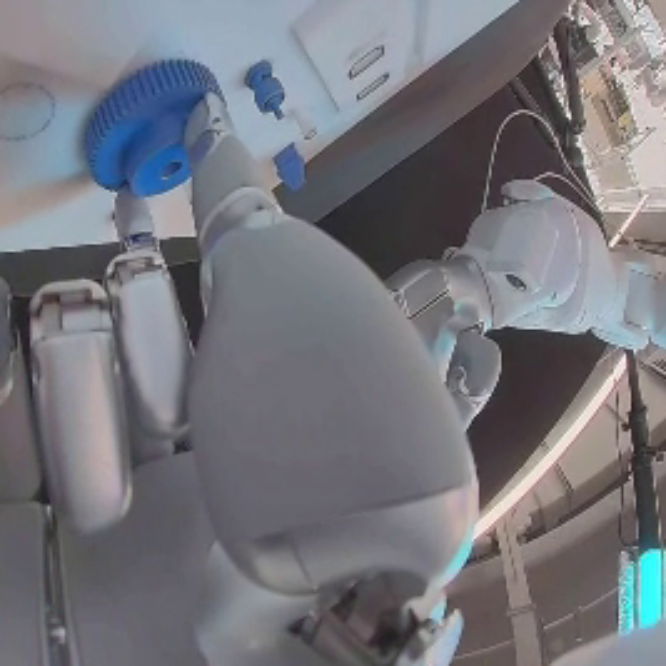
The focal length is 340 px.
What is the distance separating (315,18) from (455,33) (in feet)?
0.508

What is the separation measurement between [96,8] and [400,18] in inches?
6.00

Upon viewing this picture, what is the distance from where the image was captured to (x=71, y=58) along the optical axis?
2.06 inches

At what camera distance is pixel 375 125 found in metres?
0.316

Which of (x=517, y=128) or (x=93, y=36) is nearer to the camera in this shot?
(x=93, y=36)

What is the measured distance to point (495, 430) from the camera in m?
1.242

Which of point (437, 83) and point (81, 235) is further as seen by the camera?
point (437, 83)

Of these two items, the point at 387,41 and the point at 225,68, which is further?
the point at 387,41

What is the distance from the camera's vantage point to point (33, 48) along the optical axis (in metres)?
0.042

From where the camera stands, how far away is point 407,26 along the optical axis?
15.8 centimetres

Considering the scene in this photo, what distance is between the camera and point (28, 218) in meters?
0.107

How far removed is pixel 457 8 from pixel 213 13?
167 millimetres

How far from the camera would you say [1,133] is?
0.199 ft

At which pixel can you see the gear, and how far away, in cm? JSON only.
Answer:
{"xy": [155, 128], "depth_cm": 9.6}

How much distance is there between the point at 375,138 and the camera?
360mm

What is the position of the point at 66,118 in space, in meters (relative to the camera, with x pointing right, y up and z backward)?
(-0.088, 0.056, -0.077)

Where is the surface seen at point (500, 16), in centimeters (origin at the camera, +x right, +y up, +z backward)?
(16.3, 20.3, -23.0)

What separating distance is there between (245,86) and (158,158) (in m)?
0.057
